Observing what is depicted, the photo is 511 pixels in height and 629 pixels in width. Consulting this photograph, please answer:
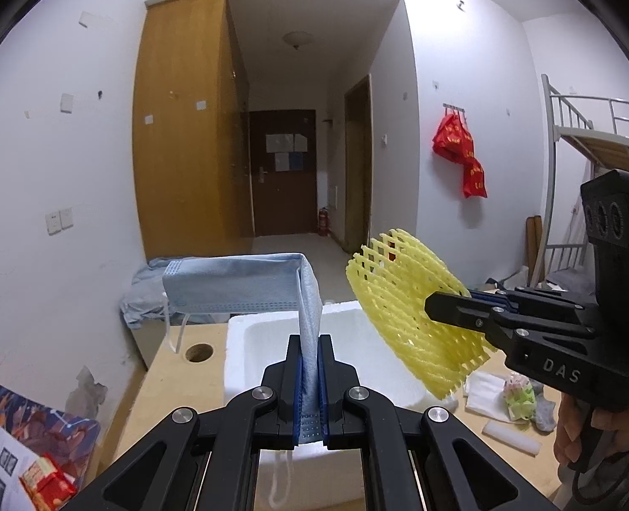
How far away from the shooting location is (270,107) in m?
3.566

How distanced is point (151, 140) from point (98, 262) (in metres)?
0.831

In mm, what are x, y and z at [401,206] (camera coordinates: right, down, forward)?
(657, -381, 1868)

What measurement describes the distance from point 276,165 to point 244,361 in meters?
4.013

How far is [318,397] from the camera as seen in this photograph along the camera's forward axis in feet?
0.283

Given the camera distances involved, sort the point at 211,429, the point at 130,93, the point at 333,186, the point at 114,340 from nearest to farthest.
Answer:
the point at 211,429 < the point at 114,340 < the point at 130,93 < the point at 333,186

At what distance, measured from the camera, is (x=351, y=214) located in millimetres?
3118

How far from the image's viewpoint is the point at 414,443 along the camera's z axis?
0.199 feet

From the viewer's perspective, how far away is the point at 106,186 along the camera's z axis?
1018 millimetres

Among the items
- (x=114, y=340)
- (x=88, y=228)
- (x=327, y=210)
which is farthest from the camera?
(x=327, y=210)

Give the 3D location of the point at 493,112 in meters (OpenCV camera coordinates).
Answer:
(1.442, -1.191, 1.471)

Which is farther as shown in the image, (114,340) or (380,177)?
(380,177)

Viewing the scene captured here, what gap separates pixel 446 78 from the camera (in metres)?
1.349

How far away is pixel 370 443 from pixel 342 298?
2.184 meters

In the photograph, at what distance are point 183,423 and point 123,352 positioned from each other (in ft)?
4.912

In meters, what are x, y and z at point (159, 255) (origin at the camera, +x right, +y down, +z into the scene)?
(-1.058, -0.016, 1.538)

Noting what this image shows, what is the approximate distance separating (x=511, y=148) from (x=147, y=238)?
291.6 centimetres

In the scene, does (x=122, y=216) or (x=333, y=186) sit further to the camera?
(x=333, y=186)

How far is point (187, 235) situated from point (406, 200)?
153.3 centimetres

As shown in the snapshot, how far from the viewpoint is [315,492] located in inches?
5.96

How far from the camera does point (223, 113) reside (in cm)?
155.6

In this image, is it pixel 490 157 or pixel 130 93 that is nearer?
pixel 130 93

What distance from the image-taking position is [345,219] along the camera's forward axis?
323.1cm
